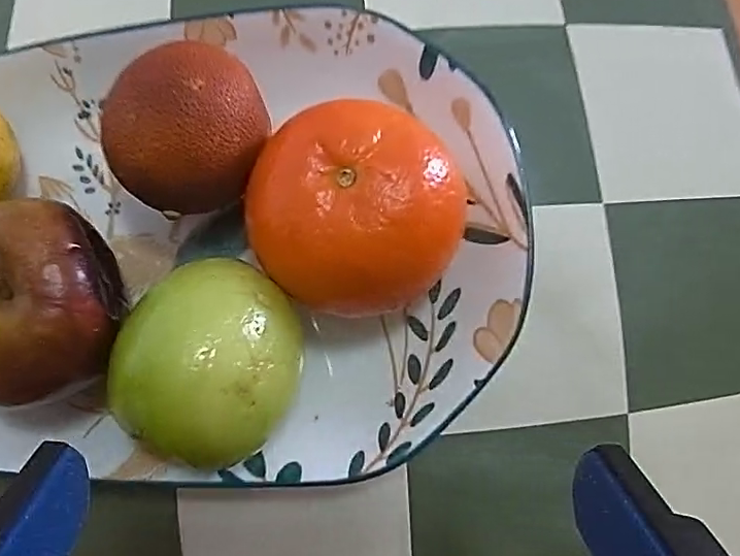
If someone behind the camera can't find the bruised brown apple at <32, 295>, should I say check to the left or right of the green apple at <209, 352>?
left
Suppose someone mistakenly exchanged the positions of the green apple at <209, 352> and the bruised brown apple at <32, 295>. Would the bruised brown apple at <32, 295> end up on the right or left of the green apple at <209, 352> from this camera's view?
right
